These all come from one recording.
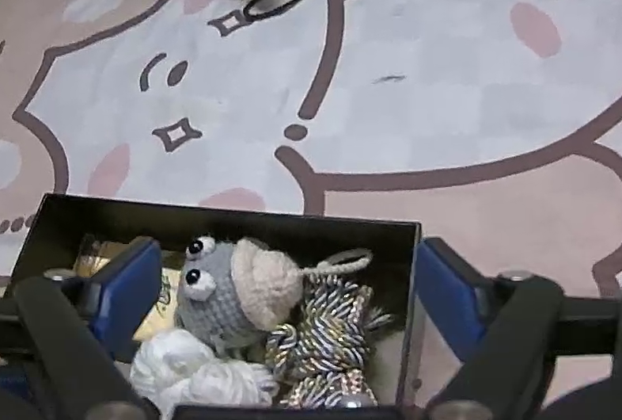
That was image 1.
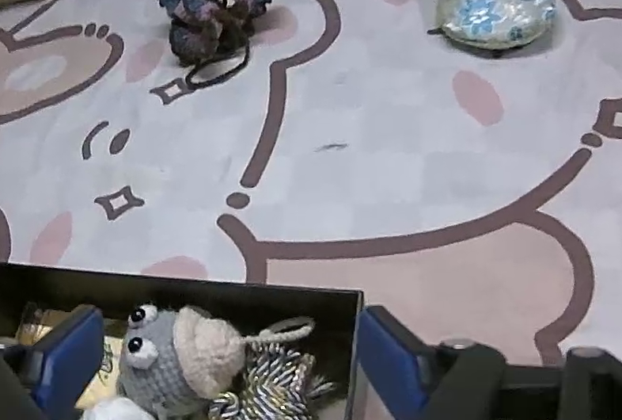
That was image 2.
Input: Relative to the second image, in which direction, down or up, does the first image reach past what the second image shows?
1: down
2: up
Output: 1
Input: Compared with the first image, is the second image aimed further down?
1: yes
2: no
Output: 2
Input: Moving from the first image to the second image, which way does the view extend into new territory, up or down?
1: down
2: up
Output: 2
